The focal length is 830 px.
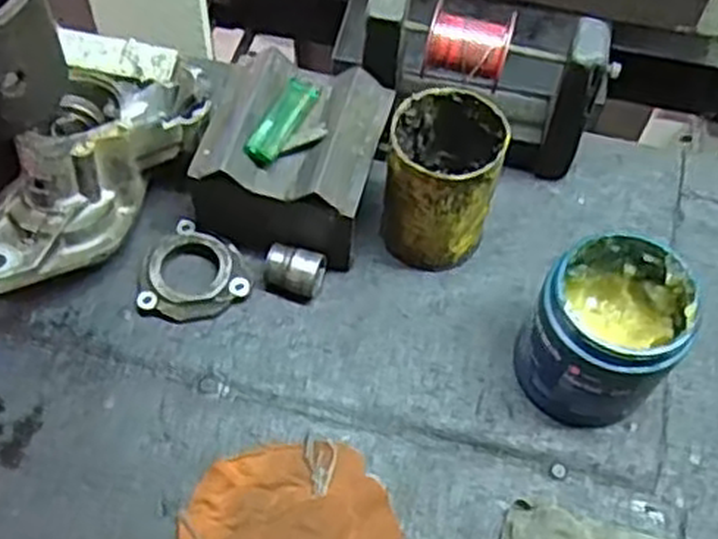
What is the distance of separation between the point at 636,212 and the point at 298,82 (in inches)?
10.96

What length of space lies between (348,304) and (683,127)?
0.779m

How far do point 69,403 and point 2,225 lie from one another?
133 mm

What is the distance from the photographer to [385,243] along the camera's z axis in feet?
2.092

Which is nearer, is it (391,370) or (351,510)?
(351,510)

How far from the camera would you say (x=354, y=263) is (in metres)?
0.628

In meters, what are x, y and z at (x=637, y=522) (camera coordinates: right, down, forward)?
(0.179, 0.163, 0.540)

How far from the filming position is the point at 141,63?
69.7cm

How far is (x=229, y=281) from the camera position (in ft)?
1.959

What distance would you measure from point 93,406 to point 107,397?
0.038ft

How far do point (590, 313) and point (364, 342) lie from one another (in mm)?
155

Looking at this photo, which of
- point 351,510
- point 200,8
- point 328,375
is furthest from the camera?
point 200,8

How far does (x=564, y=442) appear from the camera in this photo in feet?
1.842

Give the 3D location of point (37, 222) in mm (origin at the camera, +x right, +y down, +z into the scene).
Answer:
(-224, -32, 568)

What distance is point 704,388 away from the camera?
591mm

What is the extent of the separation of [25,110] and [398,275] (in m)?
0.285

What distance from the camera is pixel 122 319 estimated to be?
0.592m

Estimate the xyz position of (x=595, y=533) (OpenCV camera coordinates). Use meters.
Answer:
(0.148, 0.167, 0.527)

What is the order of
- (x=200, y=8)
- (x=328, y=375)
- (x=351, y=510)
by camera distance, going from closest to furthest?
(x=351, y=510) < (x=328, y=375) < (x=200, y=8)

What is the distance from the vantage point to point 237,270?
604 mm

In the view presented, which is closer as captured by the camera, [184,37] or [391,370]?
[391,370]

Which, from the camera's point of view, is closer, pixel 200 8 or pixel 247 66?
pixel 247 66

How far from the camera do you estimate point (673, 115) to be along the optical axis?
1197 millimetres
